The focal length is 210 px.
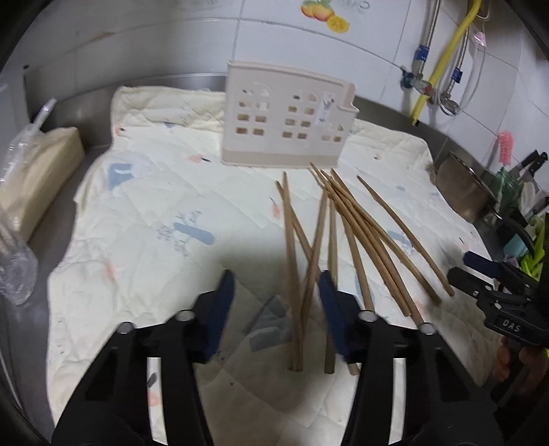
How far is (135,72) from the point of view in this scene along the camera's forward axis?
0.795ft

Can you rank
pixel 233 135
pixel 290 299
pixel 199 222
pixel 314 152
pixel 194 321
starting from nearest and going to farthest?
1. pixel 194 321
2. pixel 290 299
3. pixel 199 222
4. pixel 233 135
5. pixel 314 152

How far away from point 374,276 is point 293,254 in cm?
9.1

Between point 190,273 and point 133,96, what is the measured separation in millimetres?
304

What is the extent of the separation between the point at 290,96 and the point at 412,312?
11.15 inches

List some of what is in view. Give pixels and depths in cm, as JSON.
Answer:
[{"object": "pale quilted mat", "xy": [154, 213], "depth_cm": 20.2}, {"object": "cream plastic utensil holder", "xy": [286, 118], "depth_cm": 25.2}]

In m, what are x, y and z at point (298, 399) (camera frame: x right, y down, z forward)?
(0.016, 0.128, 0.112)

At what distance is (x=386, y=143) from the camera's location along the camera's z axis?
42.9 centimetres

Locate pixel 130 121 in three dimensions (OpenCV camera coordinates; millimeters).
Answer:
(-252, -173, 269)

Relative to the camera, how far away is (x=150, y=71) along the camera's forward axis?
9.98 inches

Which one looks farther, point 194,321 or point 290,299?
point 290,299

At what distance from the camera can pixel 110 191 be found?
205 millimetres

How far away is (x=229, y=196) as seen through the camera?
0.798 feet

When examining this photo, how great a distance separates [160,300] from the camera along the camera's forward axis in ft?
0.473

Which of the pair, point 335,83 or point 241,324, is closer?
point 241,324

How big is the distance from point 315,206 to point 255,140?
119 millimetres

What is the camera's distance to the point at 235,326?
0.146 meters

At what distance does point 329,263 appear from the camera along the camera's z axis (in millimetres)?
202
